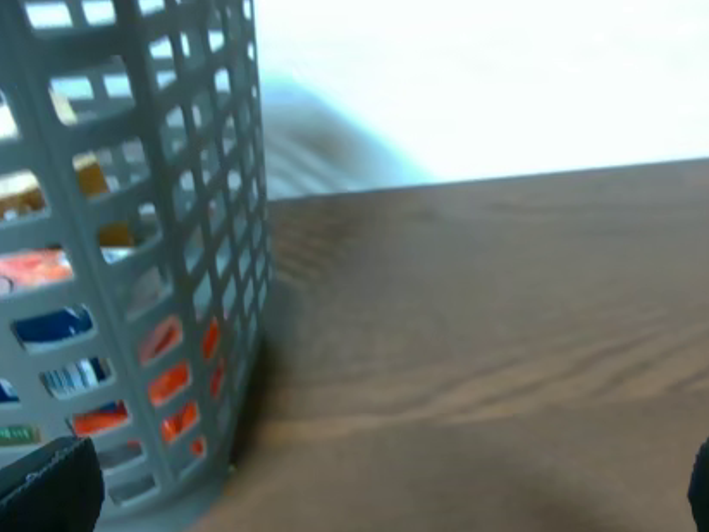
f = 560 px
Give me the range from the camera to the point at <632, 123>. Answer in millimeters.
About 596 mm from the camera.
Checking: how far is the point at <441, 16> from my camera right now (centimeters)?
Depth: 54.0 cm.
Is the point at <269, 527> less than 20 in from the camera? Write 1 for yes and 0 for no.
1
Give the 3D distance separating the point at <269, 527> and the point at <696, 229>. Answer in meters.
Roughly 0.438 m in a straight line.
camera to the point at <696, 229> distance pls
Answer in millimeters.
About 482 mm from the camera.
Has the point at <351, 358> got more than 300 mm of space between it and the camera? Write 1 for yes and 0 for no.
1
